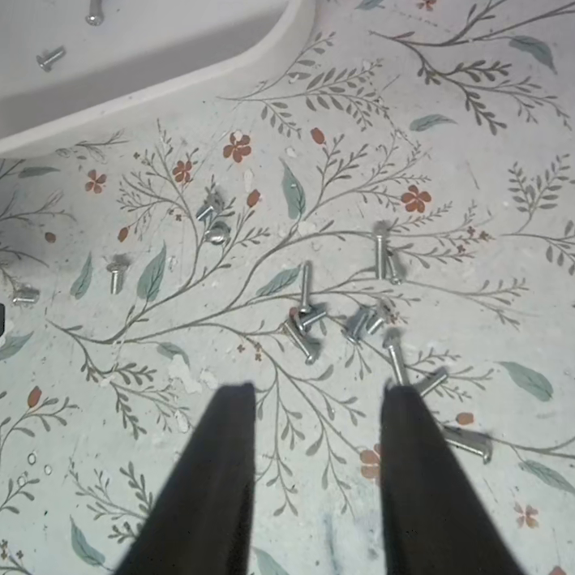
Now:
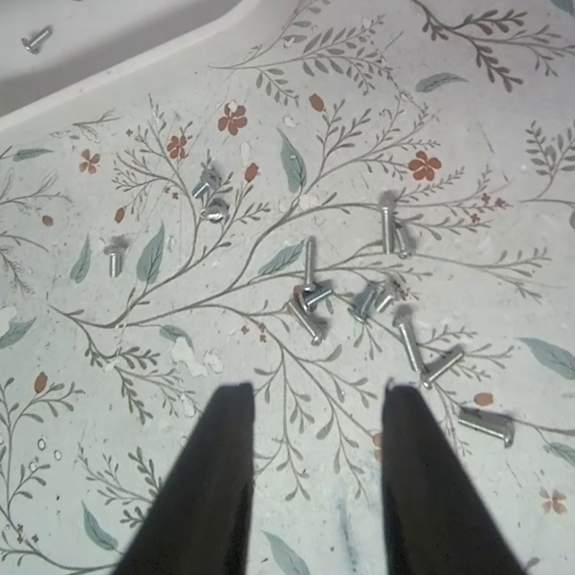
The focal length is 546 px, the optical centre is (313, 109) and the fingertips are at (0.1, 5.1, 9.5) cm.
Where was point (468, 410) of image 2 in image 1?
[450, 428]
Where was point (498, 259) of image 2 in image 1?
[481, 288]
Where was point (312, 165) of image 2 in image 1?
[311, 194]
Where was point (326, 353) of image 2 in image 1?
[318, 372]
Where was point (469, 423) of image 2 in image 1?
[451, 441]
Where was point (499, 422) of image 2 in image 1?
[478, 440]
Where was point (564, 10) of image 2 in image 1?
[545, 64]
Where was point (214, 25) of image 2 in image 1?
[237, 59]
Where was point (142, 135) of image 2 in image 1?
[149, 158]
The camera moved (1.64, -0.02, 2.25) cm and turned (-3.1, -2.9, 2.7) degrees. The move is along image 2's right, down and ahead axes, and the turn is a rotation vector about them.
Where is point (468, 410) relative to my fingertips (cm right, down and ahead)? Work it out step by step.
Same point in image 1: (450, 428)
Lens distortion: small, but non-square pixels can throw off triangulation
Depth ≈ 24.9 cm
Right of the camera ≈ 7.1 cm
Down from the camera ≈ 12.8 cm
From the fingertips = (right, down, depth) - fingertips = (7.1, 12.8, 24.9) - (0.1, 5.1, 9.5) = (7.0, 7.7, 15.4) cm
Between the fingers? no
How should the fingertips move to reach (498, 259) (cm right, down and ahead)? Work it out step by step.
Same point in image 1: (481, 288)
Lens distortion: small
Without the rotation = (481, 288) rotated by (3.1, 2.9, -2.7) degrees = (516, 250)
Parallax in x = 516 - 498 = 18 px
Pixels from centre = 516 - 313 = 203 px
Depth = (focal length · move right - pixels from centre · move ahead) / parallax = (546 · 1.64 - 203 · 2.25) / 18 = (895.44 - 456.75) / 18 = 438.69 / 18 = 24.4 cm
Right of the camera ≈ 8.2 cm
Down from the camera ≈ 6.3 cm
From the fingertips = (right, down, depth) - fingertips = (8.2, 6.3, 24.4) - (0.1, 5.1, 9.5) = (8.1, 1.2, 14.9) cm
Between the fingers? no
